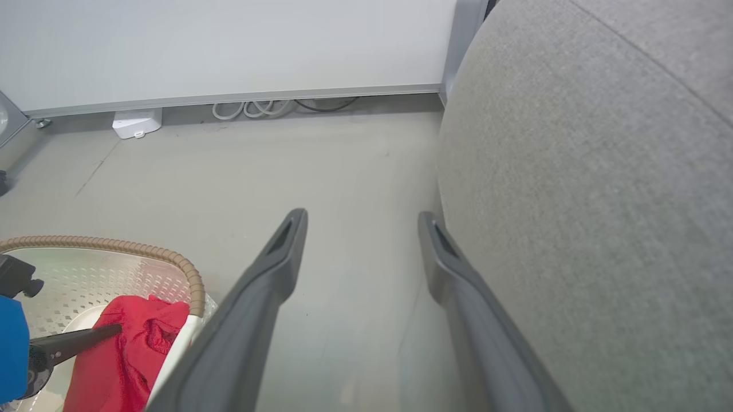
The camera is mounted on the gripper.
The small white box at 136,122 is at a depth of 23.7 inches.
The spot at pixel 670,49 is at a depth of 4.3 inches.
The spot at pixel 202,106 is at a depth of 26.9 inches.
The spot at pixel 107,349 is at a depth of 11.0 inches.
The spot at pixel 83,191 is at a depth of 20.5 inches.
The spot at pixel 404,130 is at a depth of 23.8 inches.
